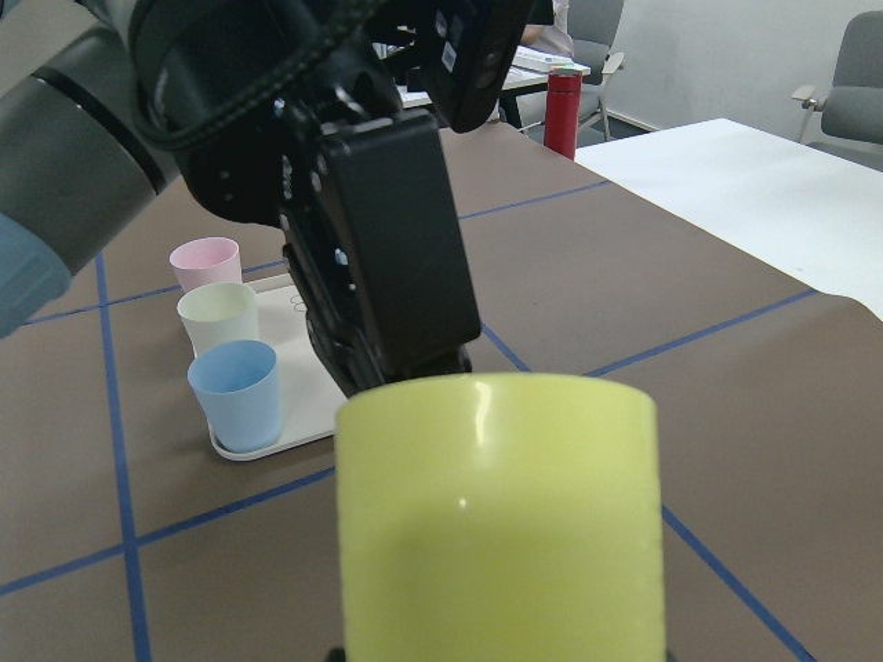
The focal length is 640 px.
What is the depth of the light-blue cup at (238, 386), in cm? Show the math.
Actual size: about 10.4 cm
Edge pixels: (224, 343), (259, 449)
Size in pixels = sqrt((259 - 224)^2 + (449 - 343)^2) = 112 px
Depth = focal length * actual size / size in pixels = 640 * 10.4 / 112 = 59.4 cm
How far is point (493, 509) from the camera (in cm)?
10.7
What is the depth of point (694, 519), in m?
0.517
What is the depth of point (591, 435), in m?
0.114
